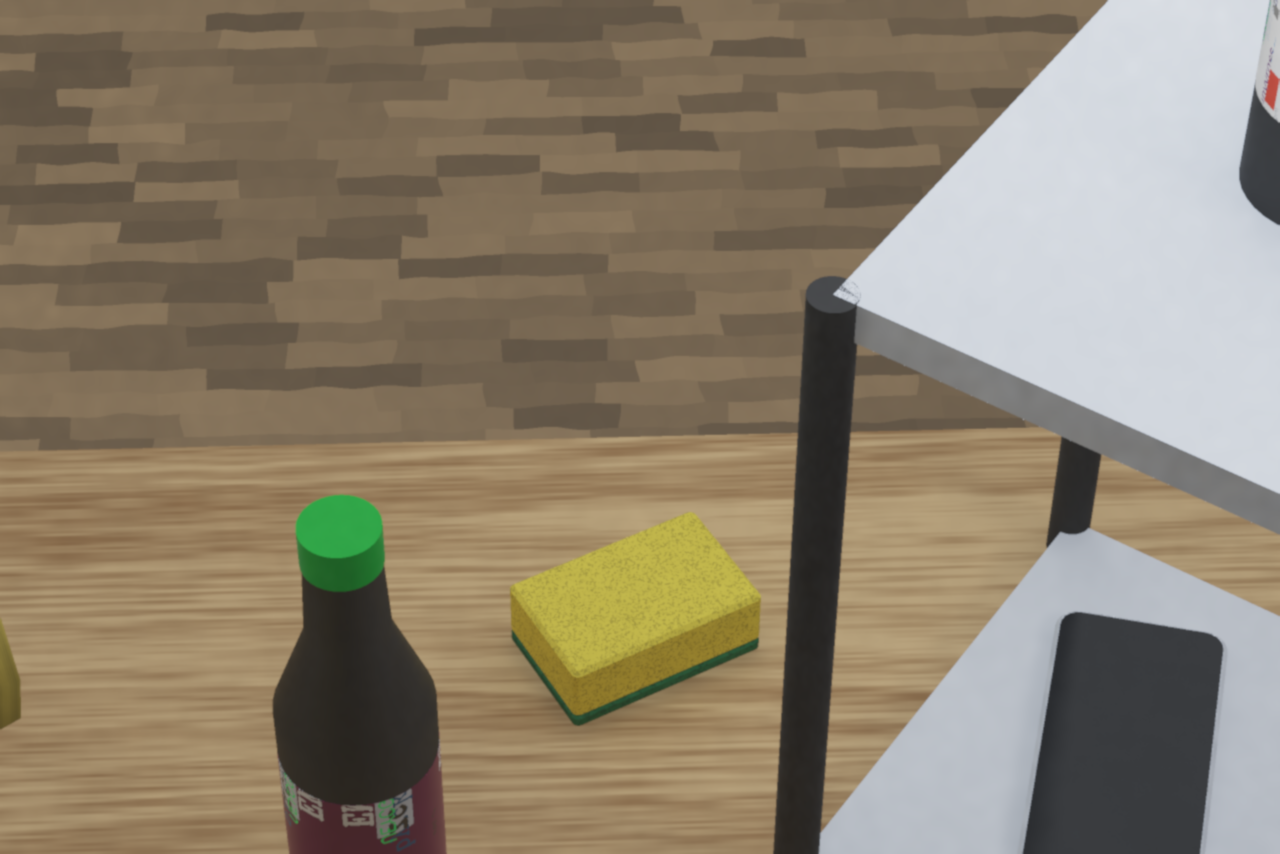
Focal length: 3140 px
Measured from the camera, the bottle at (355, 702) is 1.11 metres away.
distance from the bottle at (355, 702) to the sponge at (634, 617) is roughly 0.22 metres
The camera is separated from the sponge at (634, 617) by 1.31 metres.
The spot at (410, 382) is farther from the camera than the spot at (666, 777) by 1.50 metres.
